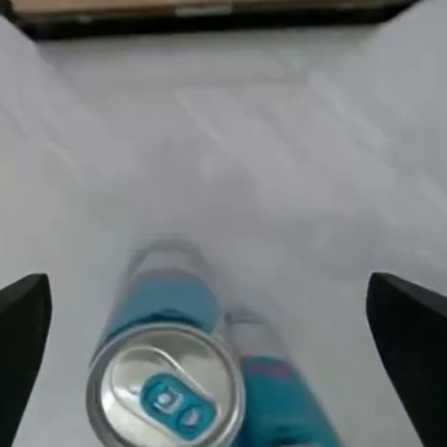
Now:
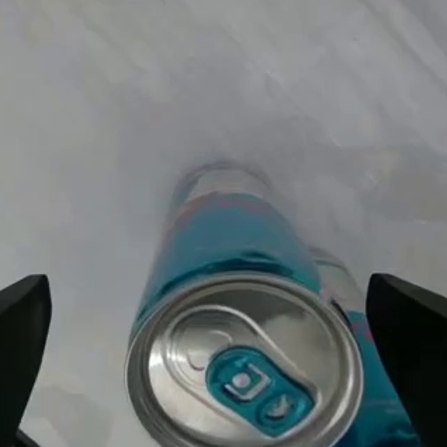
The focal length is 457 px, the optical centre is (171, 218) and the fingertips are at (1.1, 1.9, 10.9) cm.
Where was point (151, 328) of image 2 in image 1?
[101, 363]
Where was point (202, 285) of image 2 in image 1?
[137, 331]
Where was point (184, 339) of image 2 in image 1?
[124, 371]
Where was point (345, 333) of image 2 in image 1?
[232, 363]
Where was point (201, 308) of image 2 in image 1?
[136, 348]
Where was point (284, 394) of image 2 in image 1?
[194, 407]
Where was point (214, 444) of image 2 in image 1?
out of view
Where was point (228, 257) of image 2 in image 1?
[152, 313]
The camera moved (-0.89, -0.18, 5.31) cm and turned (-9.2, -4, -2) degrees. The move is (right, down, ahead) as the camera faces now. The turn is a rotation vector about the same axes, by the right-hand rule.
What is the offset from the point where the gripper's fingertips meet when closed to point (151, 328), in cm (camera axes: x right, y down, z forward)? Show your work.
Match in image 1: (101, 363)
Lens distortion: small
Without the rotation = (101, 363) rotated by (9.2, 4, 2) degrees = (132, 283)
Disparity in y = 283 - 328 = -45 px
Pixels from centre = 283 - 218 = 65 px
Depth = (focal length · move down - pixels from centre · move ahead) / disparity = (457 · (-0.18) - 65 · 5.31) / (-45) = (-82.26 - 345.15) / (-45) = -427.41 / (-45) = 9.5 cm
Right of the camera = (x - centre x) · depth / focal length = (151 - 171) · 9.5 / 457 = -0.4 cm
Down from the camera = (y - centre y) · depth / focal length = (328 - 218) · 9.5 / 457 = 2.3 cm
From the fingertips = (right, down, depth) - fingertips = (-0.4, 2.3, 9.5) - (1.1, 1.9, 10.9) = (-1.5, 0.4, -1.4) cm
Between the fingers? yes
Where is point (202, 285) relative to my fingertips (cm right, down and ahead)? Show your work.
Match in image 1: (137, 331)
Lens distortion: small
Without the rotation = (137, 331) rotated by (9.2, 4, 2) degrees = (167, 255)
Disparity in x = 167 - 202 = -35 px
Pixels from centre = 167 - 171 = -4 px
Depth = (focal length · move right - pixels from centre · move ahead) / disparity = (457 · (-0.89) - (-4) · 5.31) / (-35) = (-406.73 - (-21.24)) / (-35) = -385.49 / (-35) = 11.0 cm
Right of the camera = (x - centre x) · depth / focal length = (202 - 171) · 11.0 / 457 = 0.7 cm
Down from the camera = (y - centre y) · depth / focal length = (285 - 218) · 11.0 / 457 = 1.6 cm
From the fingertips = (right, down, depth) - fingertips = (0.7, 1.6, 11.0) - (1.1, 1.9, 10.9) = (-0.4, -0.3, 0.1) cm
Between the fingers? yes
